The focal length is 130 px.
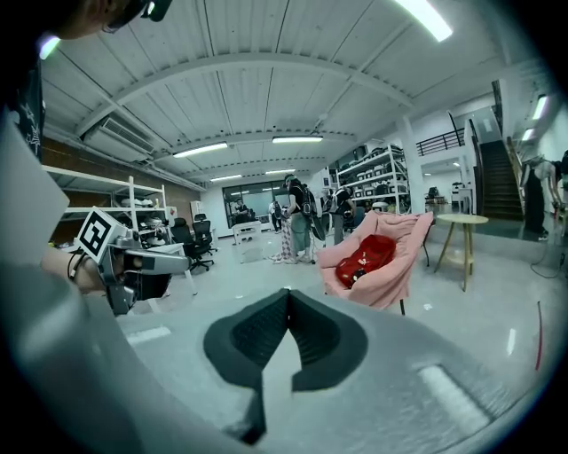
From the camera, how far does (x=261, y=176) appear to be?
5.163 m

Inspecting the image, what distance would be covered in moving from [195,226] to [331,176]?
5.254 metres

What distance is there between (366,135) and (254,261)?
4288 mm

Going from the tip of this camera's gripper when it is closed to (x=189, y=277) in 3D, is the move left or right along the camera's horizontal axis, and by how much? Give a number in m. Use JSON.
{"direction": "left", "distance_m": 1.368}

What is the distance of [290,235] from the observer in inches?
92.02

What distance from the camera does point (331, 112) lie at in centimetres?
225.3

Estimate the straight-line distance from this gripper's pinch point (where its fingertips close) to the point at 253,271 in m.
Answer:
2.440

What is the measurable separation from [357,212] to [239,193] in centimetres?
425.9

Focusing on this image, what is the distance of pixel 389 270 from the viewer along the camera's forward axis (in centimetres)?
60.5

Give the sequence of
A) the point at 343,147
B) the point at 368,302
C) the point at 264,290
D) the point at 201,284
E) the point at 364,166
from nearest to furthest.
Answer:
the point at 368,302, the point at 264,290, the point at 201,284, the point at 364,166, the point at 343,147

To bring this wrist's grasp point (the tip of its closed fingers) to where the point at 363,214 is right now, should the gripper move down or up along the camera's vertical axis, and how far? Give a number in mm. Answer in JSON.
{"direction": "up", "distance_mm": 276}

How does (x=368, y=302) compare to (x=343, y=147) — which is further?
(x=343, y=147)

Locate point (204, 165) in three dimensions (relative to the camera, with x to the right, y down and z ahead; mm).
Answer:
(-2740, -1987, 3912)

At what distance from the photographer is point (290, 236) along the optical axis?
2.347m

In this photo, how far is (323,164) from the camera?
5.036m

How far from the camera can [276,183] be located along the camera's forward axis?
5.289 m

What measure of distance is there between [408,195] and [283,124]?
3.150 meters

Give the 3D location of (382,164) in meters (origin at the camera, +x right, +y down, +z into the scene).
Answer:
(2.349, -1.457, 2.699)

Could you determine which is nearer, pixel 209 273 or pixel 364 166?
pixel 209 273

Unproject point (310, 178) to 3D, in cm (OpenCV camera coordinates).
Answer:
(100.9, -192.4, 544.3)

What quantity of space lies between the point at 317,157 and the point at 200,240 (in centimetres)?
498.6

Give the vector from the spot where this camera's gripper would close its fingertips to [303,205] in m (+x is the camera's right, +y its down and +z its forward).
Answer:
(0.271, -0.351, 1.965)

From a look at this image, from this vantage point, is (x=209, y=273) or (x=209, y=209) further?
(x=209, y=209)

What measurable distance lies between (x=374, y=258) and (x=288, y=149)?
4128 millimetres

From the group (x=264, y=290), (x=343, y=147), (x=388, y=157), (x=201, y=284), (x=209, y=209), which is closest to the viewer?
(x=264, y=290)

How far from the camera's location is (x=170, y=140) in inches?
83.06

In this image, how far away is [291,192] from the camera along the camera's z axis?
2072mm
